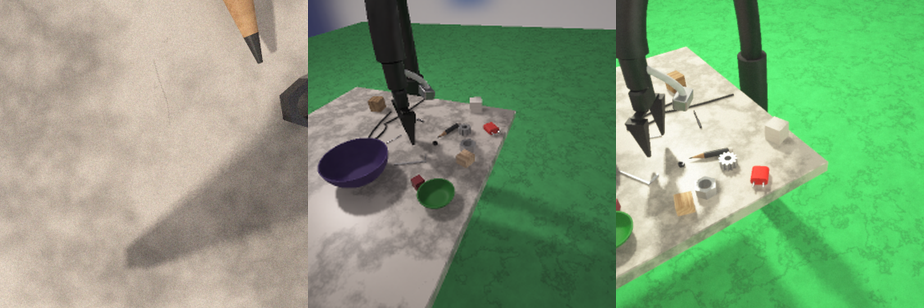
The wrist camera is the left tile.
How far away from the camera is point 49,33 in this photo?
11.2 cm

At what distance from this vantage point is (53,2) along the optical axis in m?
0.110

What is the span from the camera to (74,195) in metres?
0.122

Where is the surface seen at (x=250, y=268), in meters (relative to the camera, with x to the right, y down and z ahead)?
(0.031, 0.037, 0.131)

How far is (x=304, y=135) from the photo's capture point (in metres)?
0.122

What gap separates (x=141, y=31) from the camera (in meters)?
0.113

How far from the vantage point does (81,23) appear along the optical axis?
0.112 meters

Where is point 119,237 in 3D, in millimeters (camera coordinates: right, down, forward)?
(-11, 27, 126)

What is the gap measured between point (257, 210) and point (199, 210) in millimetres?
18

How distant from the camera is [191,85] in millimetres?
117

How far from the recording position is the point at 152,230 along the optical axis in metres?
0.126

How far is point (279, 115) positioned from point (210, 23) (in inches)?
1.35

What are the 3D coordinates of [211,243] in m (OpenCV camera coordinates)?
(0.018, 0.029, 0.128)

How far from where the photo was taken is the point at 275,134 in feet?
0.400
